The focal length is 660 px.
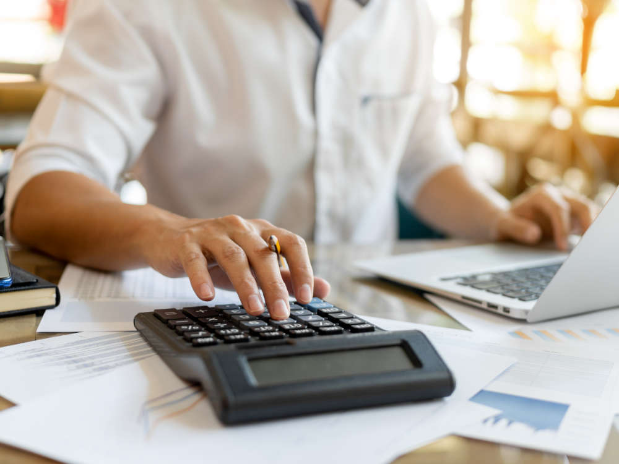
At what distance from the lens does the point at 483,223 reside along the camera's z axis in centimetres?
116

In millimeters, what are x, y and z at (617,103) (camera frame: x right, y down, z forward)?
(1766, -740, 3779)

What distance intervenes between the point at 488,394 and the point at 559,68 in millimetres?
4664

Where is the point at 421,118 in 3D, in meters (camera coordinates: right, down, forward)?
(0.24, -0.24, 1.39)

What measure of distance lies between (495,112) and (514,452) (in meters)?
4.97

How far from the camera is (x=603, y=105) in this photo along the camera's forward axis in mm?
3912

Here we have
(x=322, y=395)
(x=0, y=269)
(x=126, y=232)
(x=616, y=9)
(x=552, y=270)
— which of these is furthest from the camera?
(x=616, y=9)

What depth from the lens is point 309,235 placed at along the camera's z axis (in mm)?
1226

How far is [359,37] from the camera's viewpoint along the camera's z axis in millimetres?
1193

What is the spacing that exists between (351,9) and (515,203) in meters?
0.44

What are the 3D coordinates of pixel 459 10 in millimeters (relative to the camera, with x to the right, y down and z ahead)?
(1171, -1727, 5141)

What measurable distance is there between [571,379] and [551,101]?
448cm

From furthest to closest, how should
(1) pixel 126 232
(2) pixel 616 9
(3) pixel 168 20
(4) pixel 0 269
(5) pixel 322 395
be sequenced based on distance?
1. (2) pixel 616 9
2. (3) pixel 168 20
3. (1) pixel 126 232
4. (4) pixel 0 269
5. (5) pixel 322 395

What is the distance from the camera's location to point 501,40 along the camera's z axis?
5.01 meters

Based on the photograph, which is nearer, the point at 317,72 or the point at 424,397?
the point at 424,397

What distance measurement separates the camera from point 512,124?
485 cm

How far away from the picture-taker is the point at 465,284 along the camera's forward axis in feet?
2.32

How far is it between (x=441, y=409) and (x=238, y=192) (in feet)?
2.64

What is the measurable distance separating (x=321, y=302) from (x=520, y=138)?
182 inches

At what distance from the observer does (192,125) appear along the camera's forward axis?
1.07 meters

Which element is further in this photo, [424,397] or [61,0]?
[61,0]

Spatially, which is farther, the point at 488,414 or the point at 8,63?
the point at 8,63

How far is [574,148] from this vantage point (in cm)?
423
